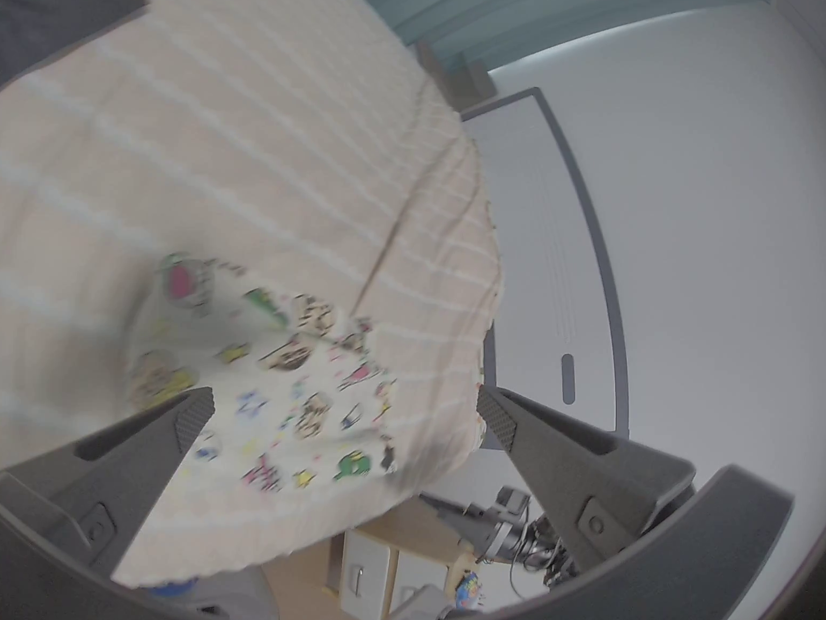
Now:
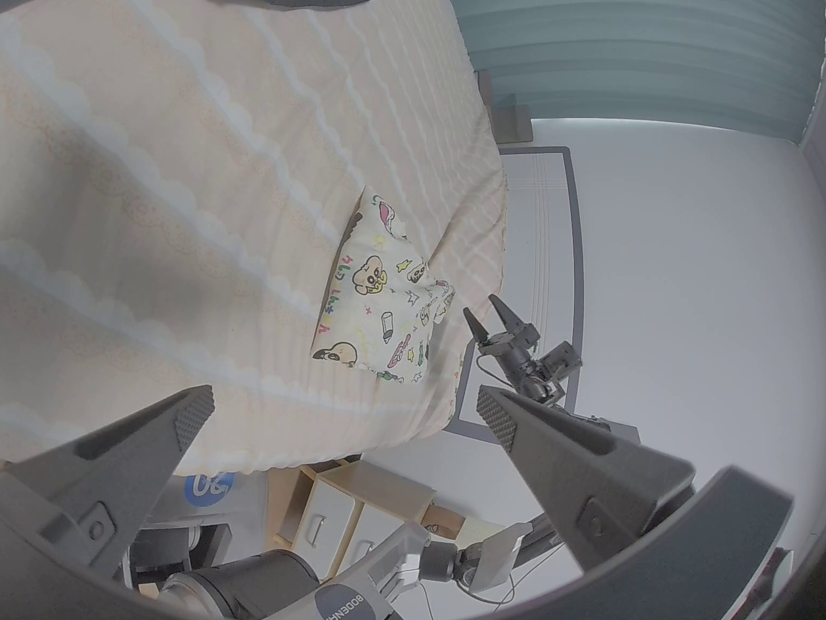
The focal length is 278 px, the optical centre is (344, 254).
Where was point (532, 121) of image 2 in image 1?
[490, 73]
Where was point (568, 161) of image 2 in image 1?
[543, 103]
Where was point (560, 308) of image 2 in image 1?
[581, 272]
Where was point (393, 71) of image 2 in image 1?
[210, 72]
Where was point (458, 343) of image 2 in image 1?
[462, 358]
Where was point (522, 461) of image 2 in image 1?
on the gripper
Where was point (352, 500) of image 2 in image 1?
[386, 547]
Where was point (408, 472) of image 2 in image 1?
[453, 499]
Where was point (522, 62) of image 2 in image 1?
[456, 15]
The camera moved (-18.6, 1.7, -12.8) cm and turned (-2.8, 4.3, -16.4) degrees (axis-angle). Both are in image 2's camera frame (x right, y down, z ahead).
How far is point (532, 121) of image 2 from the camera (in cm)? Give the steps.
In image 1: (490, 73)
Lens distortion: too large to triangulate
Depth: about 144.3 cm
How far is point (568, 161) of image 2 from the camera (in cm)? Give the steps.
In image 1: (543, 103)
Lens distortion: too large to triangulate
Depth: about 120.3 cm
